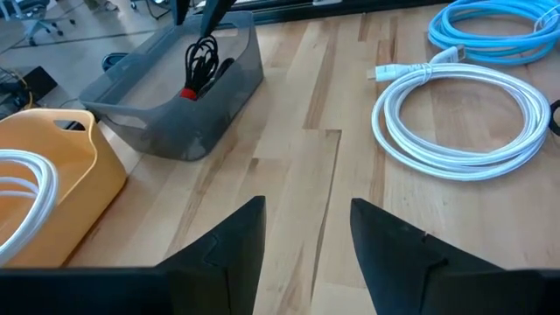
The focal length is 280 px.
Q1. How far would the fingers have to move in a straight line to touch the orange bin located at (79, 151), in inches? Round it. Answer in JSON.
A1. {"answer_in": 13}

